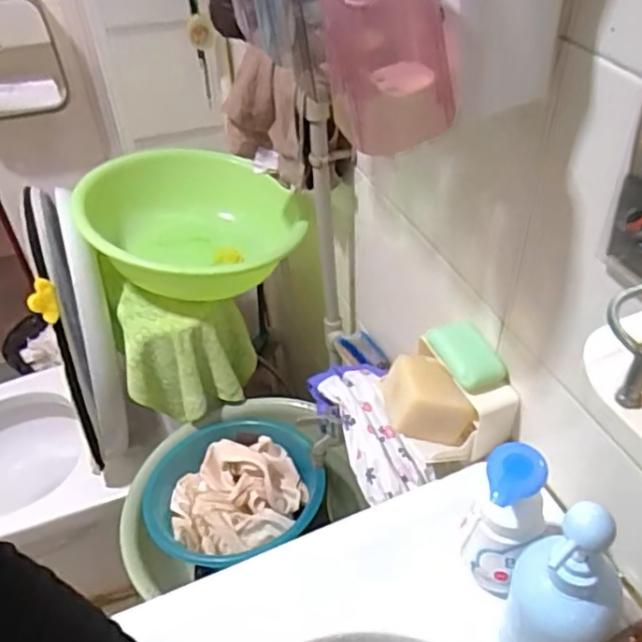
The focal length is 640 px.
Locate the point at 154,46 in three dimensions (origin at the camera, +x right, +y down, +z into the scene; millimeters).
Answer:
(-296, -492, 1194)

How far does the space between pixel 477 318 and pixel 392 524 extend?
0.236 meters

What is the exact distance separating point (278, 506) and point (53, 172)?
998mm

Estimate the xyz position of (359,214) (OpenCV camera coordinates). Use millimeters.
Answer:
(54, -146, 885)

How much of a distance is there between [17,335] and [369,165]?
1170mm

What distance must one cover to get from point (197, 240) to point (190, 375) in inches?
9.89

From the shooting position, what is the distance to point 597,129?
1.315ft

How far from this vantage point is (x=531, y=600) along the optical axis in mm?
450

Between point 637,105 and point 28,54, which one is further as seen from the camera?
point 28,54

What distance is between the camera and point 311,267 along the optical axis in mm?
1371

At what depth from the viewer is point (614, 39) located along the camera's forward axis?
0.382 m

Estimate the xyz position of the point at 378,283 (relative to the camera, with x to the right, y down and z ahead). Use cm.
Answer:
(8.8, -5.7, 97.7)

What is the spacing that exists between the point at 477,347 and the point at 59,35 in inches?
45.57

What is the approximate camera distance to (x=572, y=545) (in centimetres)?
37.7

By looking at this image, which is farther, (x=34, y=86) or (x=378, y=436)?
(x=34, y=86)

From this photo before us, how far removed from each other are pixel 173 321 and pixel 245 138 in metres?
0.276

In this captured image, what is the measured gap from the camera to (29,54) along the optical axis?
4.279ft

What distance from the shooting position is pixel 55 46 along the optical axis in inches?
51.91

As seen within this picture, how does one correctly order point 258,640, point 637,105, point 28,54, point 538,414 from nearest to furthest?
point 637,105 → point 258,640 → point 538,414 → point 28,54

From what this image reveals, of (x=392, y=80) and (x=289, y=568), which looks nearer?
(x=392, y=80)

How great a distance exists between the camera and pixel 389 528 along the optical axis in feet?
1.890

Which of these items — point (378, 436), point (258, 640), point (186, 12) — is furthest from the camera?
point (186, 12)

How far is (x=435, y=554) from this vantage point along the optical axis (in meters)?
0.561
